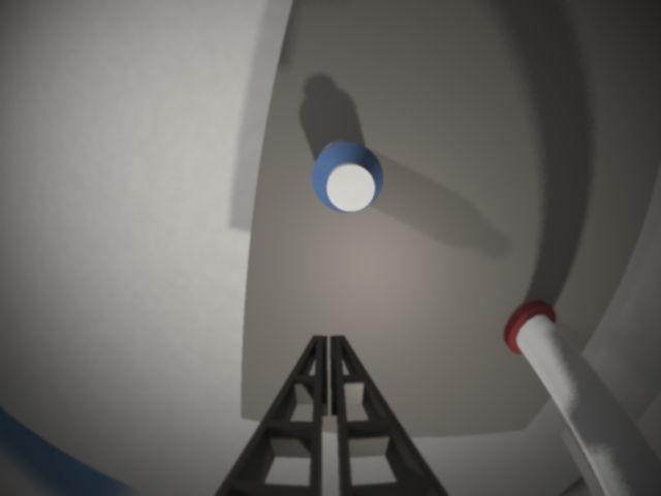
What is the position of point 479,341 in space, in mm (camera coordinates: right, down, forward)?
(222, 139, 400)

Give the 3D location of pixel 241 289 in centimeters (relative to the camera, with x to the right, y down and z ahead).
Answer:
(-38.0, 17.8, 124.9)

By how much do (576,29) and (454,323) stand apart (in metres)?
0.446

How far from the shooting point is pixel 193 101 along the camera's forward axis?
3.148 ft

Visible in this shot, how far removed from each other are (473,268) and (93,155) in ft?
4.795

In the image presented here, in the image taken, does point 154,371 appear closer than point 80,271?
No

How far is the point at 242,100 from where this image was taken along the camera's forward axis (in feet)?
3.167

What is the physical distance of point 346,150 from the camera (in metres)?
0.208

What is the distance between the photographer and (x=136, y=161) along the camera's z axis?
3.404 ft

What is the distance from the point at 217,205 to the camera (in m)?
1.111

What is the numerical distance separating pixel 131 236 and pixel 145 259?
12.5 cm

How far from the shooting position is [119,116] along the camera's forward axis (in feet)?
3.155

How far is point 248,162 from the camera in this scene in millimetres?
1051

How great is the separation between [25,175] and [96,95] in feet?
2.354

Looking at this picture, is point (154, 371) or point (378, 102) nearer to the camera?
point (378, 102)

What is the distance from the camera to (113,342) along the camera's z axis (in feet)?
4.616

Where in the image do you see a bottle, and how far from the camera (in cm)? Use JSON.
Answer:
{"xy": [347, 178], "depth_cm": 18.4}

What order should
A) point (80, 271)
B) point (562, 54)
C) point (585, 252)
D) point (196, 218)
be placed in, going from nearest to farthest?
point (562, 54) → point (585, 252) → point (196, 218) → point (80, 271)
